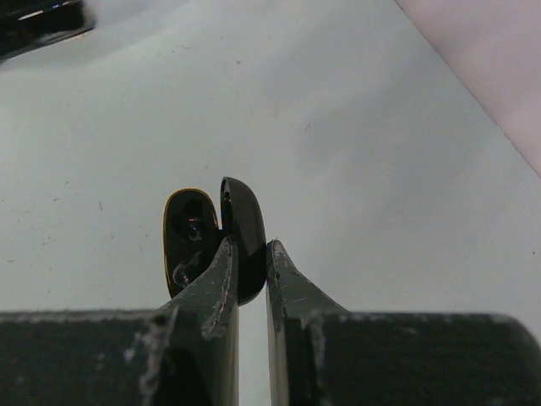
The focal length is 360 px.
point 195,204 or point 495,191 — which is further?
point 495,191

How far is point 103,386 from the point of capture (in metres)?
0.030

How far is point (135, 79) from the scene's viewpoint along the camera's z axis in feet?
1.186

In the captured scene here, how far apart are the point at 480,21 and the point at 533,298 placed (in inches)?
14.10

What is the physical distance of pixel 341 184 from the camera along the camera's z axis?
420mm

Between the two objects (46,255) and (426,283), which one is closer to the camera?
(46,255)

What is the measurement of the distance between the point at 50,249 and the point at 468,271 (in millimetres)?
466

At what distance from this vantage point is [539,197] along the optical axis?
521 millimetres

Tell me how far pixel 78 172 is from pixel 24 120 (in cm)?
6.7

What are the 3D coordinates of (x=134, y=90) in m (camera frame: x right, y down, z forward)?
(-0.136, -0.112, 0.359)

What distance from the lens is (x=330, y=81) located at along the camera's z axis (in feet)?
1.441

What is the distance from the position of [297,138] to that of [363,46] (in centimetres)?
16.4

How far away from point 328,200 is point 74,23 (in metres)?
0.309

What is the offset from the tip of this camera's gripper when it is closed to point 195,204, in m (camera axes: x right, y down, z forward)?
(-0.027, -0.017, 0.012)

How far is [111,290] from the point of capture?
320mm

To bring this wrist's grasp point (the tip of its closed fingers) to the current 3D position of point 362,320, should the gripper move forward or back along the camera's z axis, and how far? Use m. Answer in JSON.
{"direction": "back", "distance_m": 0.114}

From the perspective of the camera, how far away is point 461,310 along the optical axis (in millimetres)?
444

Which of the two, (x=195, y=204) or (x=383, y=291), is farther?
(x=383, y=291)

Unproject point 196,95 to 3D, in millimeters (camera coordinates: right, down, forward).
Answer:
(-78, -114, 380)

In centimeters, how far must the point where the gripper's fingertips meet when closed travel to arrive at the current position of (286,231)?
24.0

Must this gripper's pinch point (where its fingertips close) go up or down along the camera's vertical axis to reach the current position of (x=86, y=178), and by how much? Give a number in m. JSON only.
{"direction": "up", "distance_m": 0.040}

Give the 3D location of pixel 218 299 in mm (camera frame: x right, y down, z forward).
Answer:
(-12, 22, 84)

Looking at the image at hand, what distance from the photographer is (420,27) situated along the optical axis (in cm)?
49.6

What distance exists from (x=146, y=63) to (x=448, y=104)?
1.271ft

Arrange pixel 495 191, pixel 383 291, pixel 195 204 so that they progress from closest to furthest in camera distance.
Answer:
pixel 195 204
pixel 383 291
pixel 495 191

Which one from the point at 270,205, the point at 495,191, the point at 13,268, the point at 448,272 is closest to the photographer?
the point at 13,268

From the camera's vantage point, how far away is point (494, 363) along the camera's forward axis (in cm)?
3.3
